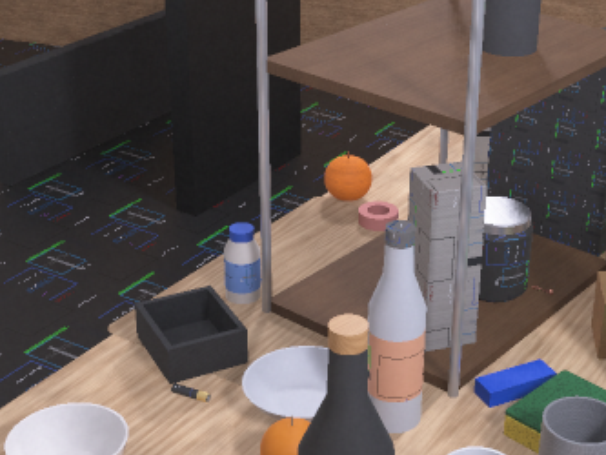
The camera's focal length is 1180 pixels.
the block at pixel (512, 383) z-depth (centimetres) ... 129
distance the bottle at pixel (397, 333) to the block at pixel (512, 383) (centimetres) ... 18
the bottle at pixel (397, 333) distance from viewpoint (centimetres) ... 119
range to the spot at (355, 394) (centimetres) ... 89
the spot at (434, 321) z distance from camera (centimetres) ... 134
the spot at (262, 395) / the spot at (501, 117) distance (centimetres) ... 40
camera-to-spot at (501, 117) distance (centimetres) ... 120
